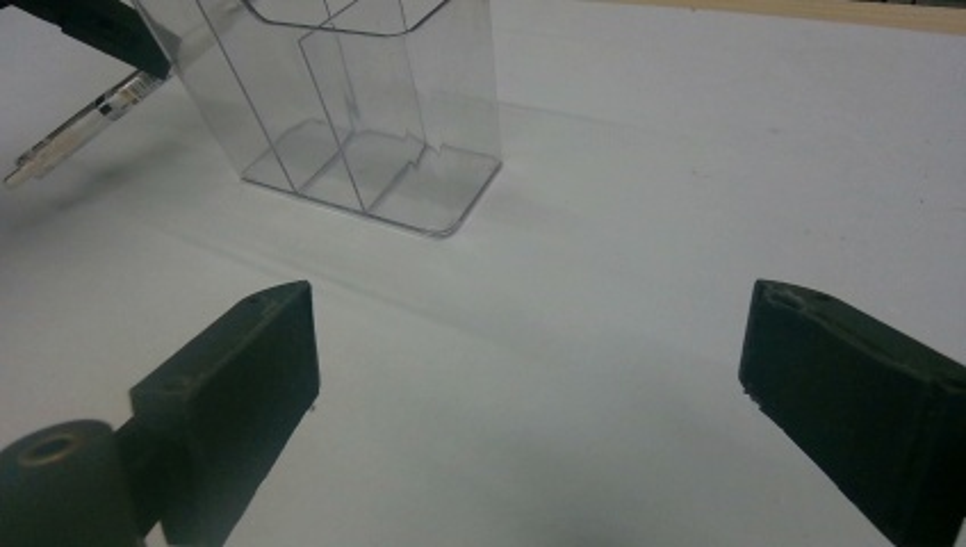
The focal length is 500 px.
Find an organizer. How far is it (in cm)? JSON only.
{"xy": [354, 103], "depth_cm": 17.4}
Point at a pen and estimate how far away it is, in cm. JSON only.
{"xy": [74, 128], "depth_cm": 23.5}
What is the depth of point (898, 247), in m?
0.183
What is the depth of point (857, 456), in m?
0.069
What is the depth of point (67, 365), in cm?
18.9
